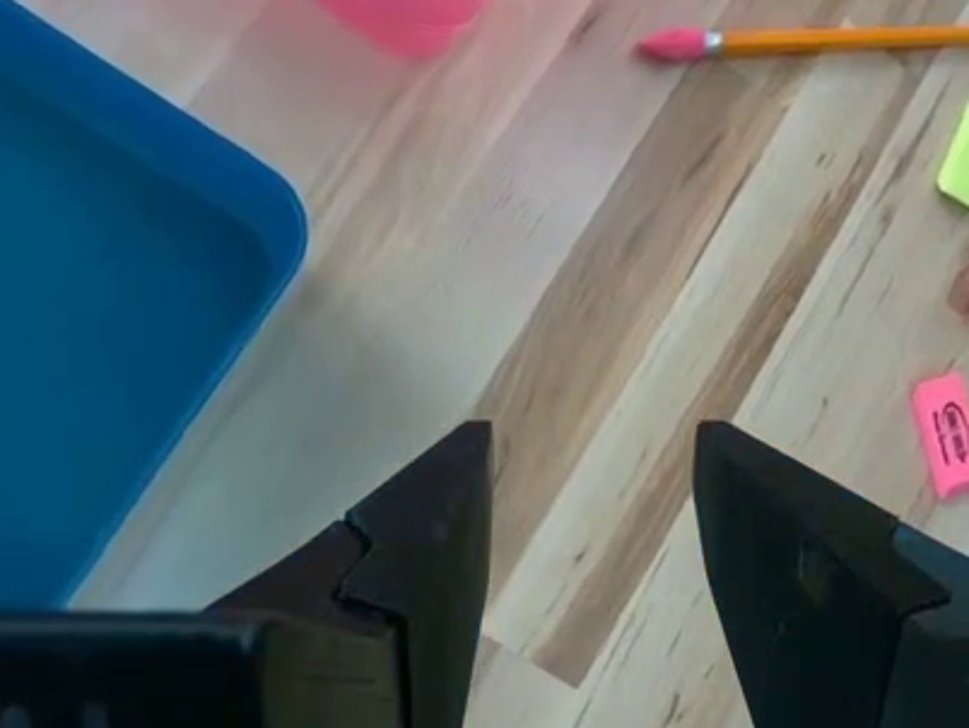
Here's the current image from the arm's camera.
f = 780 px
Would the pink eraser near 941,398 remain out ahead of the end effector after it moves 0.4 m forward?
no

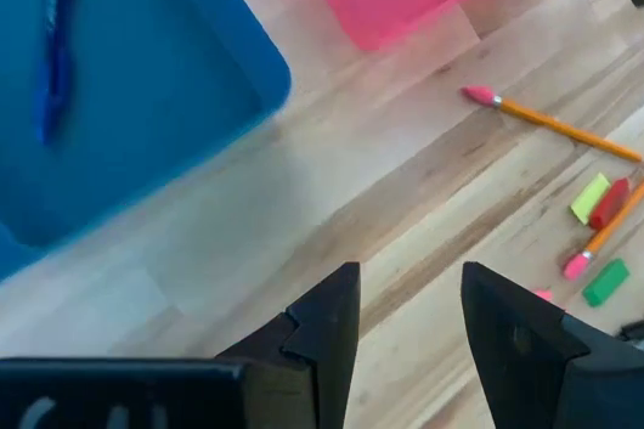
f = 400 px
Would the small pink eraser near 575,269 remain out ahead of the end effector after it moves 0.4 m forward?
no

